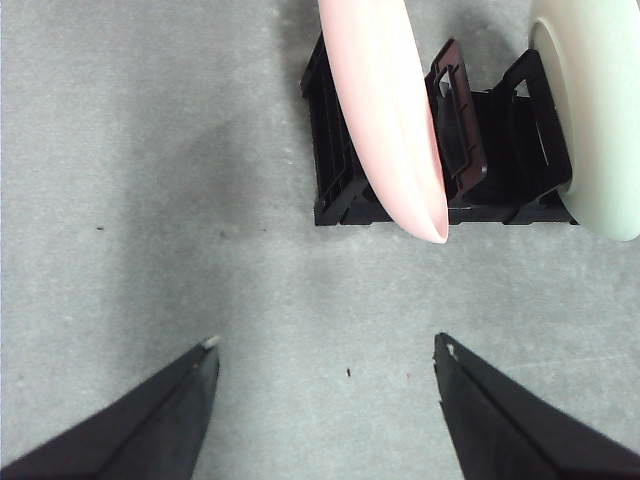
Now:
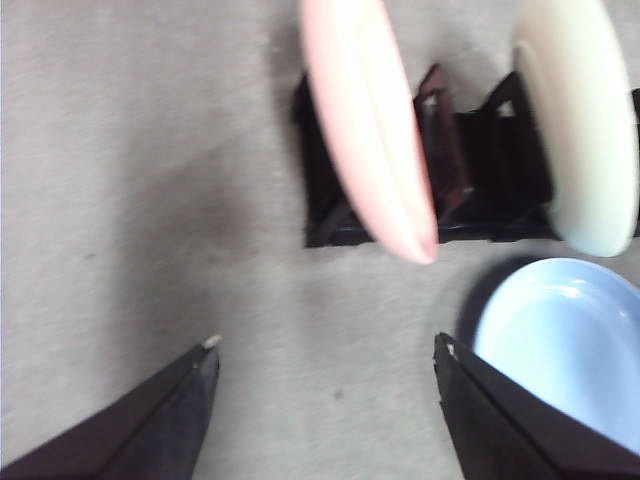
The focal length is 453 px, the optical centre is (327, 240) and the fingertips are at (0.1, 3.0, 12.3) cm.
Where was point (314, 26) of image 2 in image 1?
[330, 3]
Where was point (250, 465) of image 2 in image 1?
[259, 439]
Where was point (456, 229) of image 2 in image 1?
[470, 210]
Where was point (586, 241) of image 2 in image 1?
[604, 225]
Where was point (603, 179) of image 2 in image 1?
[624, 160]
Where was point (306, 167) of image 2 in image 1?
[316, 144]
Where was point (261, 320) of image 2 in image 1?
[270, 297]
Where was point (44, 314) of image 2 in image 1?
[53, 286]
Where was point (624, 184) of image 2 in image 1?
out of view
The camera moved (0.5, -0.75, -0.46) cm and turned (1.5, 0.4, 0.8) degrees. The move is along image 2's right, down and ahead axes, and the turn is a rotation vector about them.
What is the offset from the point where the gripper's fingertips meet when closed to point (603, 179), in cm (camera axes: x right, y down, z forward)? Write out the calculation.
In image 1: (624, 160)
Lens distortion: small
Corrected for the turn = (624, 160) rotated by (-1.5, -0.4, -0.8) degrees = (617, 168)
Disparity in x = 617 - 603 = 14 px
Pixels from centre = 617 - 327 = 290 px
Depth = (focal length × move right - pixels from centre × move ahead) / disparity = (453 × 0.5 - 290 × (-0.46)) / 14 = (226.5 - (-133.4)) / 14 = 359.9 / 14 = 25.7 cm
Right of the camera = (x - centre x) × depth / focal length = (603 - 327) × 25.7 / 453 = 15.7 cm
Down from the camera = (y - centre y) × depth / focal length = (179 - 240) × 25.7 / 453 = -3.5 cm
From the fingertips = (right, down, depth) - fingertips = (15.7, -3.5, 25.7) - (0.1, 3.0, 12.3) = (15.6, -6.5, 13.4) cm
Between the fingers? no
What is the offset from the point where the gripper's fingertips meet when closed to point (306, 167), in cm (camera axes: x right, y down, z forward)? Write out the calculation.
In image 1: (316, 144)
Lens distortion: small, but the point shifts too little to triangulate reliably
Depth by eye ≈ 34.7 cm
Right of the camera = (x - centre x) × depth / focal length = (306 - 327) × 34.7 / 453 = -1.6 cm
Down from the camera = (y - centre y) × depth / focal length = (167 - 240) × 34.7 / 453 = -5.6 cm
From the fingertips = (right, down, depth) - fingertips = (-1.6, -5.6, 34.7) - (0.1, 3.0, 12.3) = (-1.7, -8.6, 22.4) cm
Between the fingers? no
